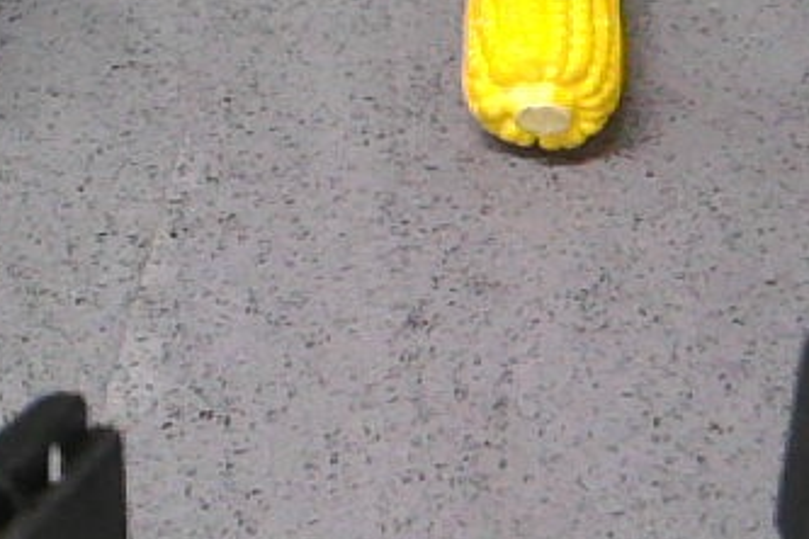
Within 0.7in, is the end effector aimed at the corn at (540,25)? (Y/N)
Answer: N
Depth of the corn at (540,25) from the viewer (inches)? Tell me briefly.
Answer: It's about 15in away.
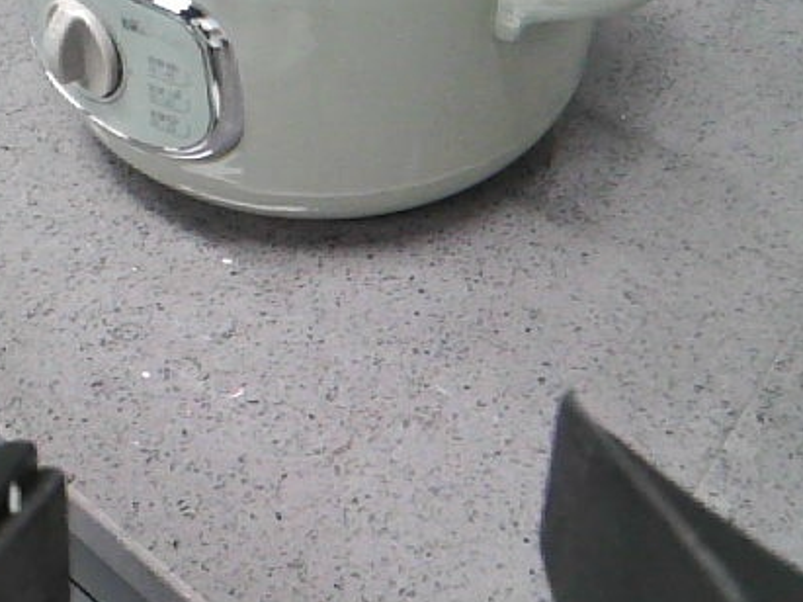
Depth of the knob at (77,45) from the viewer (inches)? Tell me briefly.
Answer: It's about 14in away.
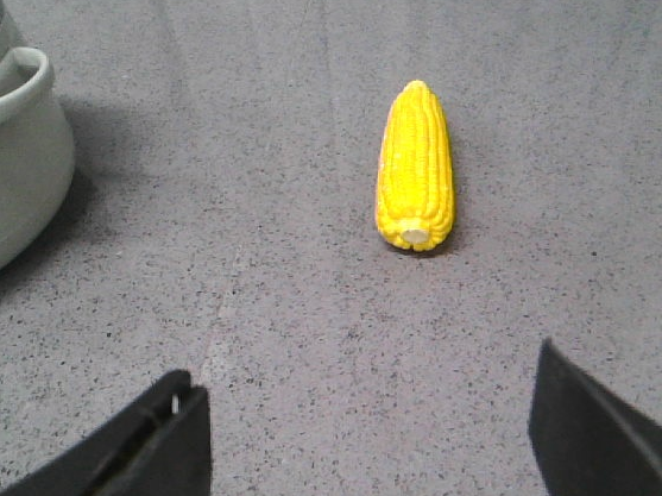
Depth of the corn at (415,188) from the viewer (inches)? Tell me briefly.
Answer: It's about 15in away.
